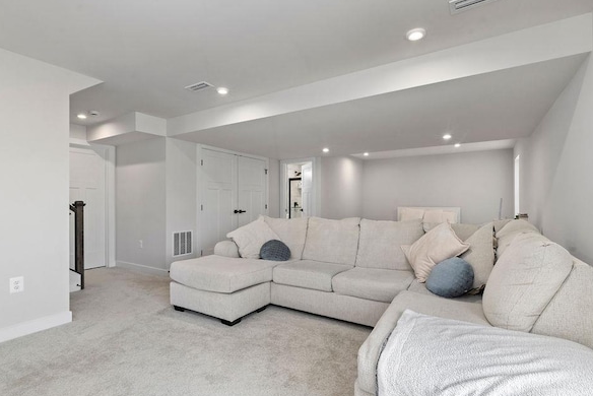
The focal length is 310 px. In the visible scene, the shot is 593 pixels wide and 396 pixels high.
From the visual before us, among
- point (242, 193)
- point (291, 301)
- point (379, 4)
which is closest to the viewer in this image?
point (379, 4)

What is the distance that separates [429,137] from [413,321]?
3563 mm

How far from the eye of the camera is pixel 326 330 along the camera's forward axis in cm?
261

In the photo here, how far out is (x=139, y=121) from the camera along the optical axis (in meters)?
4.20

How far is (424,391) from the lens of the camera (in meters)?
1.11

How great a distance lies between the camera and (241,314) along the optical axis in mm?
2742

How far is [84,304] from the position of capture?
3.25 m

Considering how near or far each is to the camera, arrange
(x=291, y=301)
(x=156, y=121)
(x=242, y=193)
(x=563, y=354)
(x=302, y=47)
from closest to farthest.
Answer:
(x=563, y=354) → (x=302, y=47) → (x=291, y=301) → (x=156, y=121) → (x=242, y=193)

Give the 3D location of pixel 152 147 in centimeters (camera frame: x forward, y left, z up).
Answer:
(470, 220, 76)

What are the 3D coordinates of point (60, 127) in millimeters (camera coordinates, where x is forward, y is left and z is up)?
(2822, 2181, 649)

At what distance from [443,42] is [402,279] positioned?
75.4 inches

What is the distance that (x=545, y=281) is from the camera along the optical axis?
4.86ft

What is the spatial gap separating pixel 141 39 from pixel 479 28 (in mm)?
2498

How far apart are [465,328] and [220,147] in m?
4.64

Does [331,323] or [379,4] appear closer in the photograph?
[379,4]

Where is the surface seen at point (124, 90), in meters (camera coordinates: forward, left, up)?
(3.40, 1.90, 1.18)

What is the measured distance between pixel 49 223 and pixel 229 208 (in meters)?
3.02

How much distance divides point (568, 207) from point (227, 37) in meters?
2.92

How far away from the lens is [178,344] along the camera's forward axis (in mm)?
2321

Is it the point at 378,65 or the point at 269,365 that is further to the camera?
the point at 378,65

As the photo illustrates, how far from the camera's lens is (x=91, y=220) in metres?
4.91

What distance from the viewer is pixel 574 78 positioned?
2401 millimetres

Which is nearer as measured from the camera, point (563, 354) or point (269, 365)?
point (563, 354)
